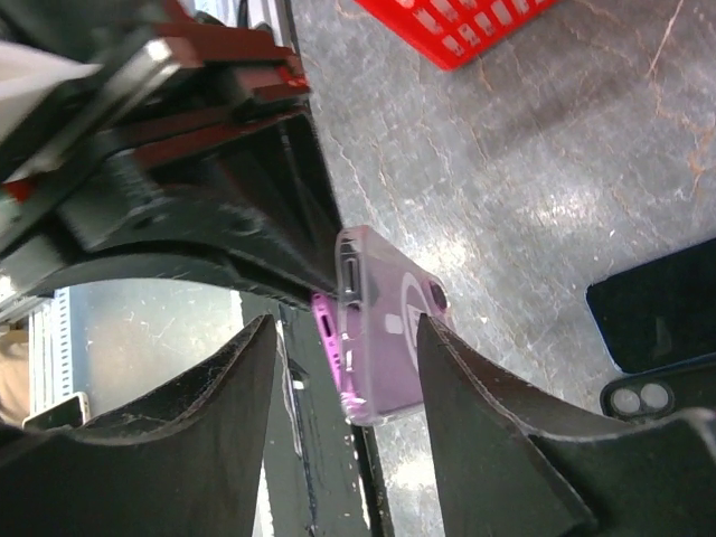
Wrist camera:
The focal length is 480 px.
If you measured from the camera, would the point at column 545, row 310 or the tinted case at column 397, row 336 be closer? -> tinted case at column 397, row 336
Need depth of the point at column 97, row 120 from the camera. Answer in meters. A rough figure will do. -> 0.10
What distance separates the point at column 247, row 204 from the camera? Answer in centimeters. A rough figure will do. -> 13
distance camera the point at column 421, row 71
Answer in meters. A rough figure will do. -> 0.46
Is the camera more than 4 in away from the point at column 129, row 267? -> Yes
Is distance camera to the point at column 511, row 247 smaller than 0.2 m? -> No
